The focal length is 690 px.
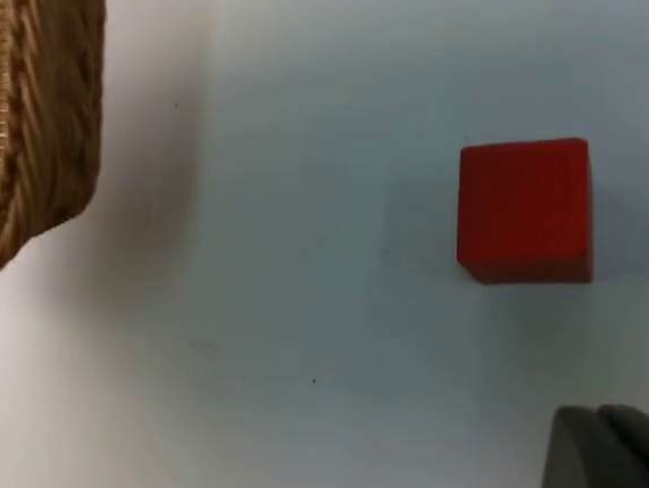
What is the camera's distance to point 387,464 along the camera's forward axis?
12.51 inches

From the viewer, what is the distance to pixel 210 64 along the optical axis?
43.7cm

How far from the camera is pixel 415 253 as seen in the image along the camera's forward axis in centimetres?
34.4

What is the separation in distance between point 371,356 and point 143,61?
0.833 feet

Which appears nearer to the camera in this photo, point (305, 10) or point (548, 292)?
point (548, 292)

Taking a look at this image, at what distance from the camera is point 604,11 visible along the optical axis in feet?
1.130

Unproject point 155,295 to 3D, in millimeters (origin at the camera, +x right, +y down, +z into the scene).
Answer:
(-97, 30, 400)

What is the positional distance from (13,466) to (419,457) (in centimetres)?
24.4

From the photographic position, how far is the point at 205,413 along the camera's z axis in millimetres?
364

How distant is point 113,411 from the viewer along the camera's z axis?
0.388 meters

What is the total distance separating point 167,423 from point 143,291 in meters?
0.079

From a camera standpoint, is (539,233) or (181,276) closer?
(539,233)

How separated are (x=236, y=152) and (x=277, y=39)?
0.075m

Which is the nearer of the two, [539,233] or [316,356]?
[539,233]

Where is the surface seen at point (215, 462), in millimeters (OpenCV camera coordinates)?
(-56, 112, 354)

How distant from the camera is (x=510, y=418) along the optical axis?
0.302 meters

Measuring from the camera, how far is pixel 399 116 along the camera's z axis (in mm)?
372

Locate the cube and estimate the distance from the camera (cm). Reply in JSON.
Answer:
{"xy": [525, 209], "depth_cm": 27.6}
